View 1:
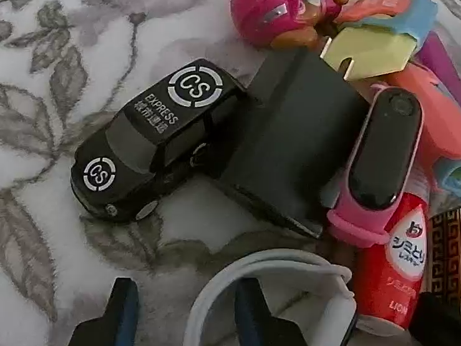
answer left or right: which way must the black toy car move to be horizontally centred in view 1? Right
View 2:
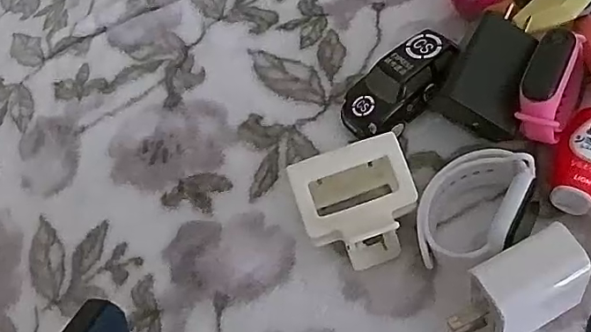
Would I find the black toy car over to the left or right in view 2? Right
